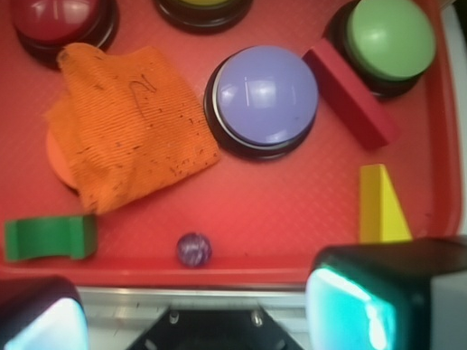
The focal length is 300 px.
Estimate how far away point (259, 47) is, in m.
0.208
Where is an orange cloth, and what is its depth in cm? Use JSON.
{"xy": [128, 125], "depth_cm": 18.6}
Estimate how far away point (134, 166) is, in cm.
18.8
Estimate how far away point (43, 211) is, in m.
0.236
